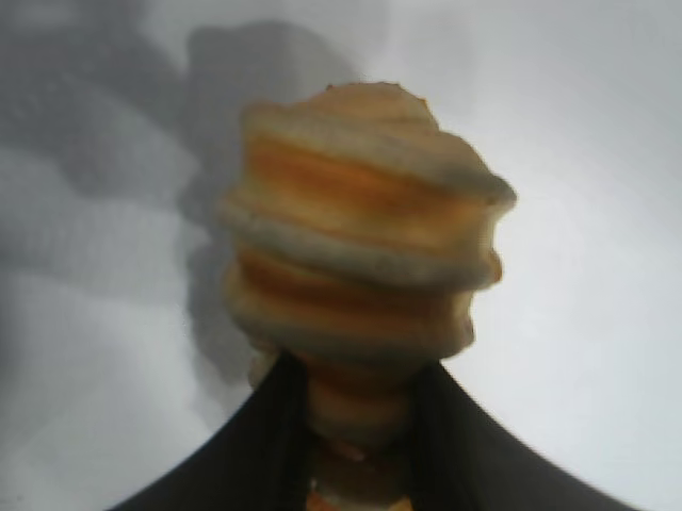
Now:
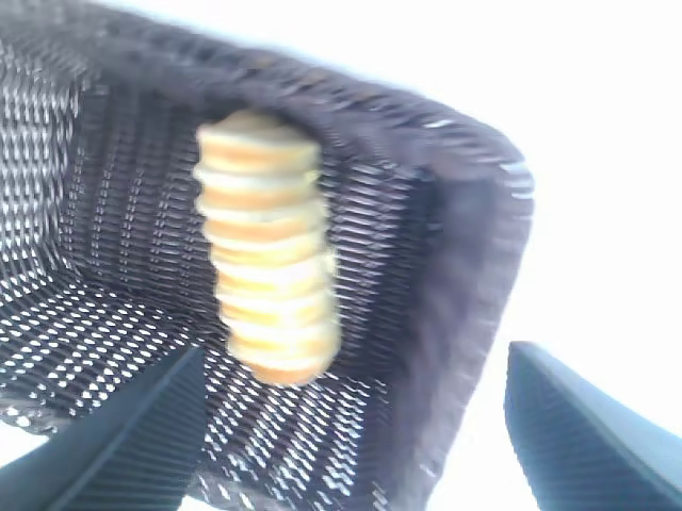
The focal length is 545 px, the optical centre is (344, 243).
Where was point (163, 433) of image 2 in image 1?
on the gripper
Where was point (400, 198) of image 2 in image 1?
out of view
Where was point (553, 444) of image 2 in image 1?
on the gripper
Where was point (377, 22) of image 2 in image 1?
out of view
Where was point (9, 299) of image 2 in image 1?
out of view
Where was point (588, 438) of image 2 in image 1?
on the gripper
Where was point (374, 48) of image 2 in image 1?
out of view
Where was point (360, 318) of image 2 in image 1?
out of view
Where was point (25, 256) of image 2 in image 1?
out of view
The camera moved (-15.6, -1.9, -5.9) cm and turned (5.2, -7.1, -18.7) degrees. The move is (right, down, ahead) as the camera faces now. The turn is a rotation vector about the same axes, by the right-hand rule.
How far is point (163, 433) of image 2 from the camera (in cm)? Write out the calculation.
In image 1: it moves with the camera, so can't triangulate
Depth ~ 9.8 cm
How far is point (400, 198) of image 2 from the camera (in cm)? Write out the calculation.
In image 1: out of view, so can't triangulate
Depth ~ 30.2 cm
